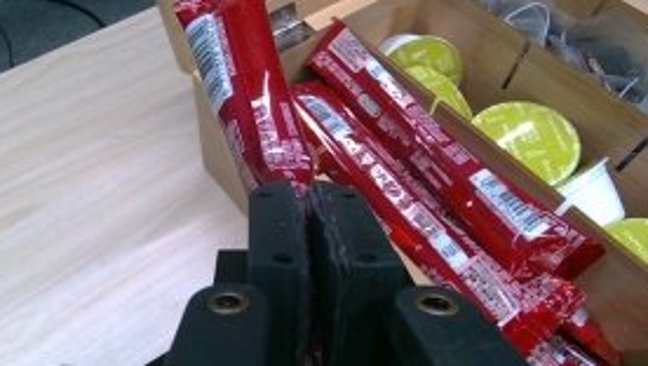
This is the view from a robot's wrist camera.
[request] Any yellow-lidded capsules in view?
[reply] yes
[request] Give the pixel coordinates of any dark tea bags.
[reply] 606,34
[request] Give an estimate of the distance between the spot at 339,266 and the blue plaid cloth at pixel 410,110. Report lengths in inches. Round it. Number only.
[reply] not visible
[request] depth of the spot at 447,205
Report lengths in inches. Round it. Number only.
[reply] 9
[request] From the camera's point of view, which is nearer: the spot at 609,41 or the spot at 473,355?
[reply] spot at 473,355
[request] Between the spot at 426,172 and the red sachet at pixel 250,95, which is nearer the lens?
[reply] red sachet at pixel 250,95
